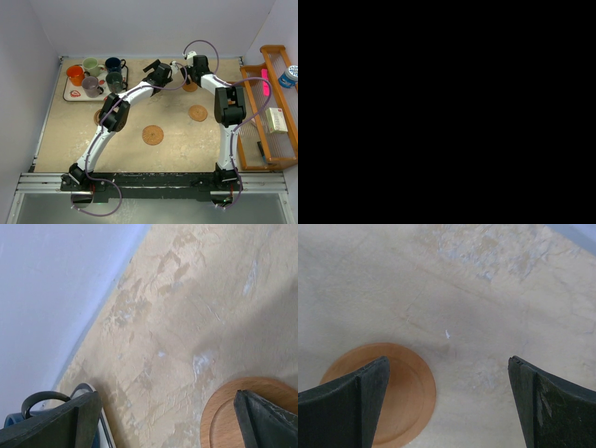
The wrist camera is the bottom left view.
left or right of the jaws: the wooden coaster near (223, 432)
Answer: Right.
